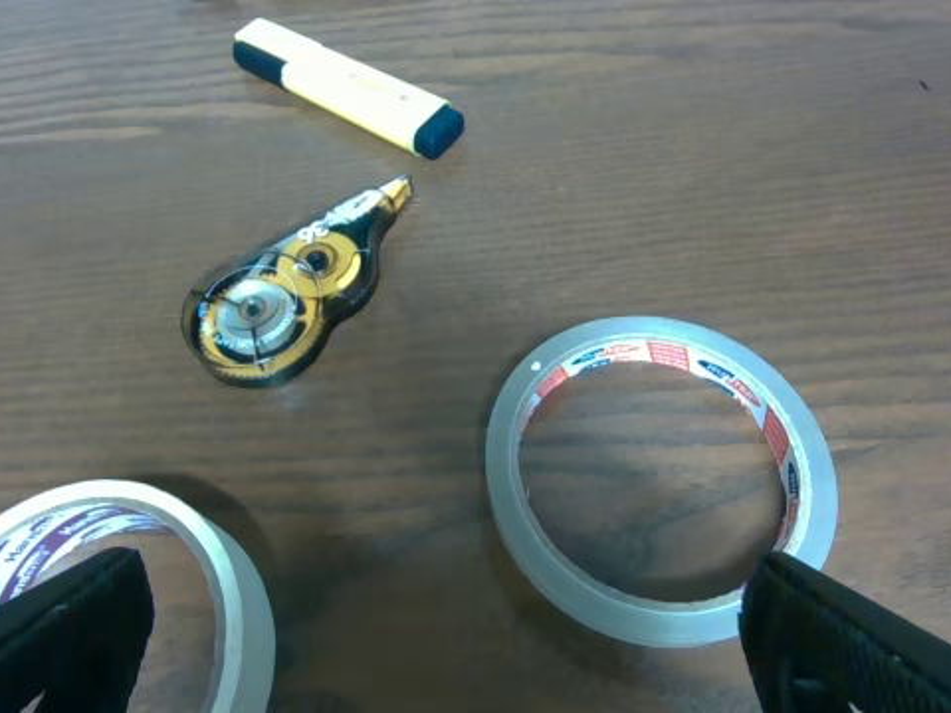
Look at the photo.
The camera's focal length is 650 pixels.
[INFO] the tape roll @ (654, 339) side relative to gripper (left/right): Right
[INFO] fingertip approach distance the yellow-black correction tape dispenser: 129 millimeters
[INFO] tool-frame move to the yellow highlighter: Left: 22 millimeters, up: 49 millimeters and forward: 205 millimeters
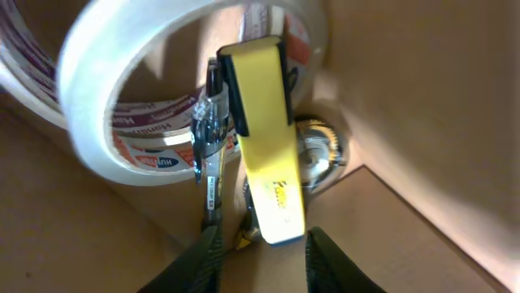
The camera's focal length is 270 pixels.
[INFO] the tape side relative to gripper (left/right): Left
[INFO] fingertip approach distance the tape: 35 millimeters
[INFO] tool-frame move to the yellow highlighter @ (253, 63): Left: 1 millimeter, up: 59 millimeters and forward: 14 millimeters
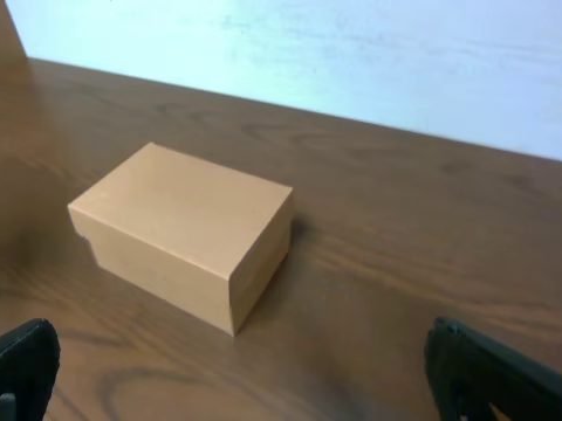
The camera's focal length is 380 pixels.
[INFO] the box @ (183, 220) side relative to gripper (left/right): Left
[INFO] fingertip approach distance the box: 256 millimeters
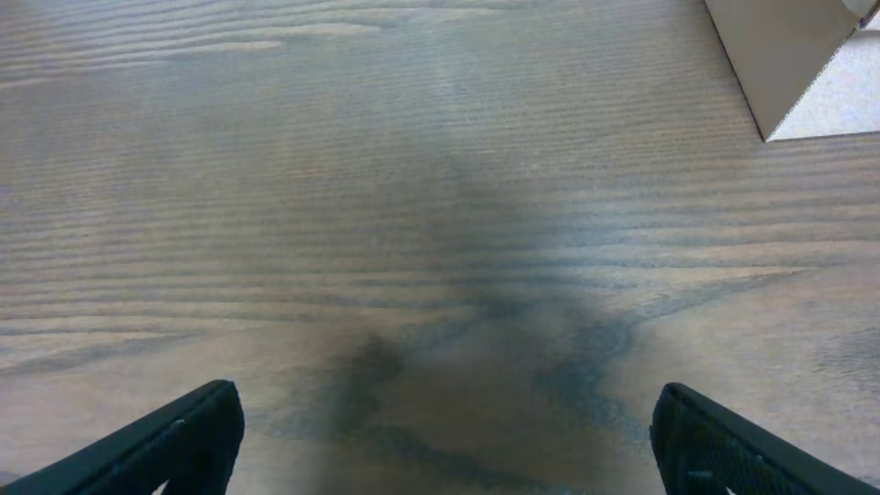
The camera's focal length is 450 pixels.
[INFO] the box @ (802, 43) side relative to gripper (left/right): Right
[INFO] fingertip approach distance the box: 122 millimeters
